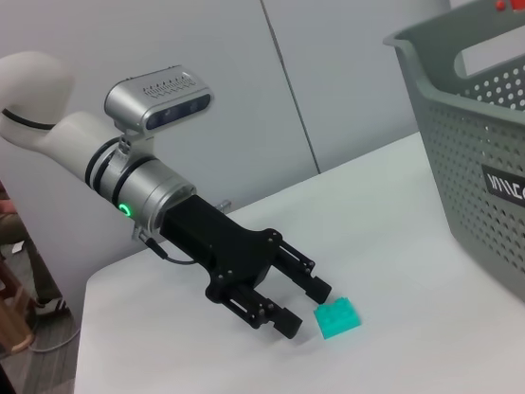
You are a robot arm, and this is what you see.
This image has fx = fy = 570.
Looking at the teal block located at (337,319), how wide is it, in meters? 0.033m
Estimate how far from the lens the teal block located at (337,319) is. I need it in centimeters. 47.2cm
